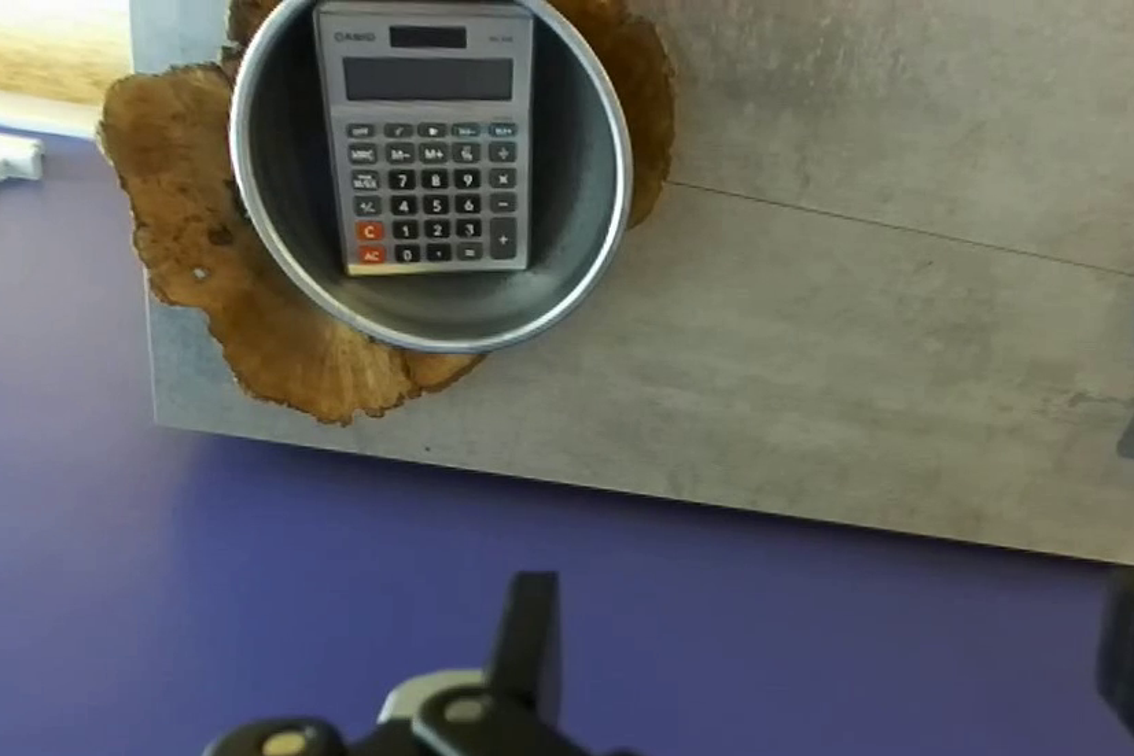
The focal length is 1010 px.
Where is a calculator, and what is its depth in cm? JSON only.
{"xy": [423, 63], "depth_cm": 48.9}
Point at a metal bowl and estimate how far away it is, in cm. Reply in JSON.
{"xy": [442, 313], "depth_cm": 56.4}
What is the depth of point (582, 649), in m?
0.617
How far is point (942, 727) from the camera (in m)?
0.628
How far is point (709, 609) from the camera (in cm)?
66.6
